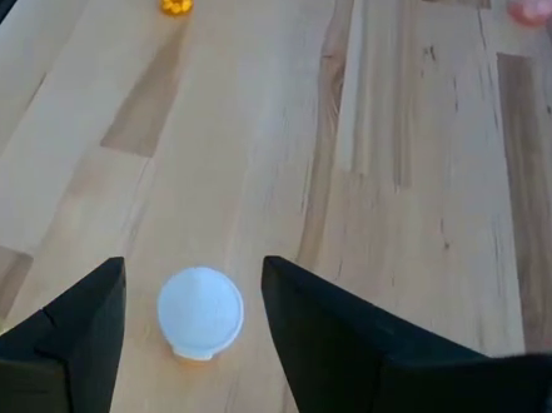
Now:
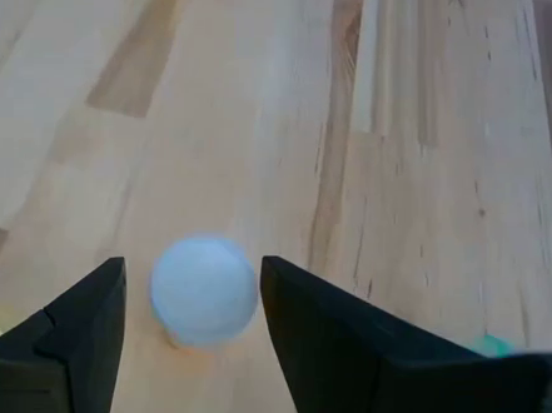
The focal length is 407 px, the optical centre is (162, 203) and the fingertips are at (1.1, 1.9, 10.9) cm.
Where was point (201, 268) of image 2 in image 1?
[200, 291]
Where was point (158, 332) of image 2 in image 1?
[161, 347]
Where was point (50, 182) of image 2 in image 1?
[69, 212]
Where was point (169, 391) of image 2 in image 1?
[170, 398]
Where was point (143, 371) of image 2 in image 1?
[147, 381]
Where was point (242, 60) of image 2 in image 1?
[238, 106]
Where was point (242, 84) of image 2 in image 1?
[238, 127]
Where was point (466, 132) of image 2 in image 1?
[435, 172]
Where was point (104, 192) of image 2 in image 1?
[117, 222]
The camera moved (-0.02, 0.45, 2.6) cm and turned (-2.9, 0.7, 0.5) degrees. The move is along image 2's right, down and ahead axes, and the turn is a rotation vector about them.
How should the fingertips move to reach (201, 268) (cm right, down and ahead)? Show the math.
Match in image 1: (200, 291)
Lens distortion: small
Without the rotation = (200, 291) rotated by (2.9, -0.7, -0.5) degrees = (195, 269)
Disparity in x = 195 − 201 = -6 px, too small to triangulate
Depth by eye ≈ 11.6 cm
Right of the camera = (x − centre x) × depth / focal length = (201 − 162) × 11.6 / 407 = 1.1 cm
Down from the camera = (y − centre y) × depth / focal length = (268 − 203) × 11.6 / 407 = 1.9 cm
From the fingertips = (right, down, depth) − fingertips = (1.1, 1.9, 11.6) − (1.1, 1.9, 10.9) = (0.0, 0.0, 0.7) cm
Would closing now pinch that exact spot? maybe
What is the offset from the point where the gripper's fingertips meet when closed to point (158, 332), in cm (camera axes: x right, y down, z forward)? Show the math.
Match in image 1: (161, 347)
Lens distortion: small
Without the rotation = (161, 347) rotated by (2.9, -0.7, -0.5) degrees = (157, 324)
Disparity in y = 324 − 332 = -8 px, too small to triangulate
Depth by eye ≈ 15.2 cm
Right of the camera = (x − centre x) × depth / focal length = (158 − 162) × 15.2 / 407 = -0.1 cm
Down from the camera = (y − centre y) × depth / focal length = (332 − 203) × 15.2 / 407 = 4.8 cm
From the fingertips = (right, down, depth) − fingertips = (-0.1, 4.8, 15.2) − (1.1, 1.9, 10.9) = (-1.2, 2.9, 4.3) cm
Would closing now pinch that exact spot? no
